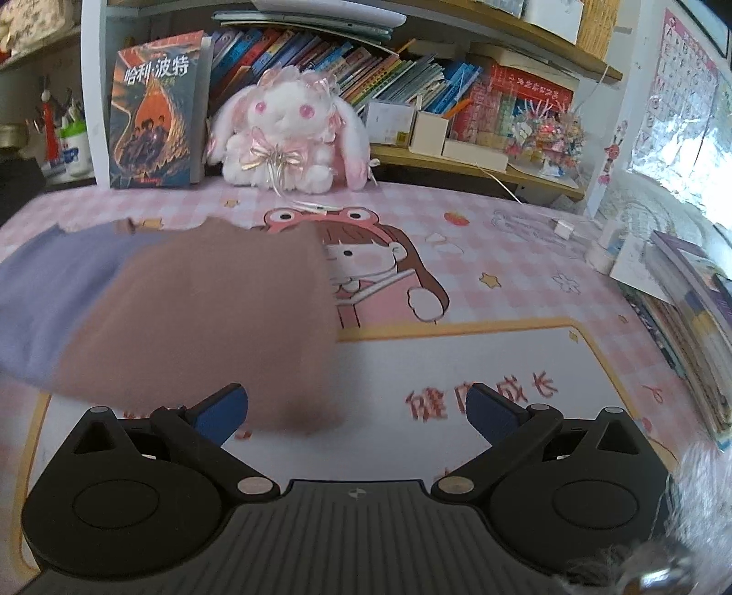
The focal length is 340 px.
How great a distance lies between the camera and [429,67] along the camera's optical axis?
467 millimetres

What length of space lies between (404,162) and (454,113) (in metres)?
0.124

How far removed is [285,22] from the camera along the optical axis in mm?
365

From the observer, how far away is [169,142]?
38.3 centimetres

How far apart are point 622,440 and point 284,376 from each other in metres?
0.194

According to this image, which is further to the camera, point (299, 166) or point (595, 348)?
point (299, 166)

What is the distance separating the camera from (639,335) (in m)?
0.314

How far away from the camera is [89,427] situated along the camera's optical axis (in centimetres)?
6.2

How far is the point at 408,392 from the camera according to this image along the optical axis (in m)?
0.230

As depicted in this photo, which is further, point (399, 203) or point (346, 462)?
point (399, 203)

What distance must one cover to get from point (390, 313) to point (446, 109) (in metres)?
0.434

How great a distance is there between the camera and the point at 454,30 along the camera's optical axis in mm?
486

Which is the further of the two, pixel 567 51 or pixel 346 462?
pixel 567 51

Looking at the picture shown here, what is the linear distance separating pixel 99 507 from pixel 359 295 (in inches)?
10.68

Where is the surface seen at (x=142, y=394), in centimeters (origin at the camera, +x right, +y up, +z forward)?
(-13.7, -5.8, 18.5)

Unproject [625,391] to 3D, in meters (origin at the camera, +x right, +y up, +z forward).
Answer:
(0.264, -0.084, 0.246)

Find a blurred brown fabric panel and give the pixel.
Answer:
(206, 321)

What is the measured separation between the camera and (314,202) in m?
0.425
